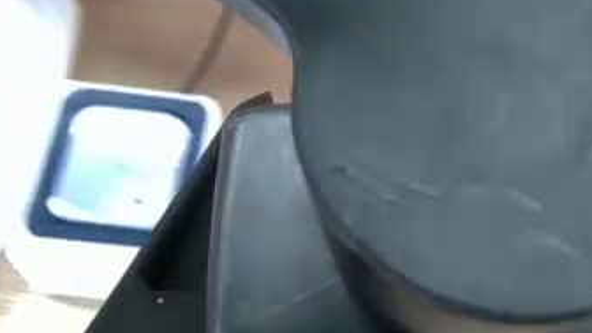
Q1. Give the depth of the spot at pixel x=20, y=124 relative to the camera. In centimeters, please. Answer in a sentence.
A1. The range from the camera to the spot at pixel x=20, y=124 is 35.7 cm.

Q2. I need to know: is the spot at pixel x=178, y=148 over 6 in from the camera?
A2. yep

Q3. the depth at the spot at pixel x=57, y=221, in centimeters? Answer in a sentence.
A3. Seen from the camera, the spot at pixel x=57, y=221 lies at a depth of 31.9 cm.

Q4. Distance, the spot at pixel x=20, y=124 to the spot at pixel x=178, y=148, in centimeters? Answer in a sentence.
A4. The spot at pixel x=20, y=124 and the spot at pixel x=178, y=148 are 9.8 cm apart.

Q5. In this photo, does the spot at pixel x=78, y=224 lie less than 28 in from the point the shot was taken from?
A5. yep

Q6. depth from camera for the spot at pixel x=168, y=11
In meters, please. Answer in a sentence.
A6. Seen from the camera, the spot at pixel x=168, y=11 lies at a depth of 0.468 m.

